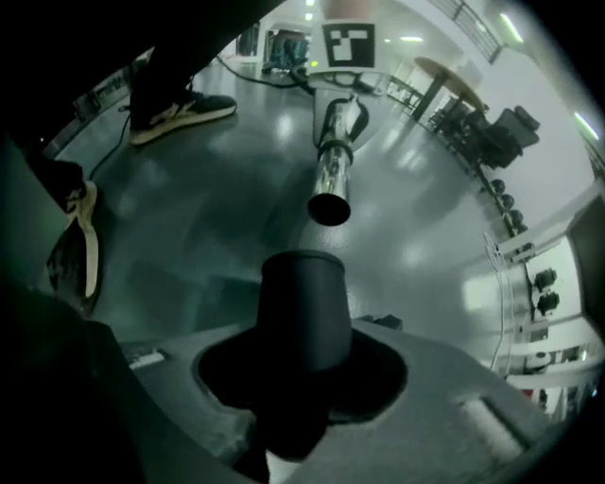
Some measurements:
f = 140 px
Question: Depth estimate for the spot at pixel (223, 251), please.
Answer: 15.9 cm.

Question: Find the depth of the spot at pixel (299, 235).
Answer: 18.6 cm.

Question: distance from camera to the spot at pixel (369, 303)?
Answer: 16.8 cm.

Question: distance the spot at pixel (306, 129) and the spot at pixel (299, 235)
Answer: 30.9 cm.

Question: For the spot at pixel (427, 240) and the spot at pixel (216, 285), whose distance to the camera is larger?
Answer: The spot at pixel (427, 240).

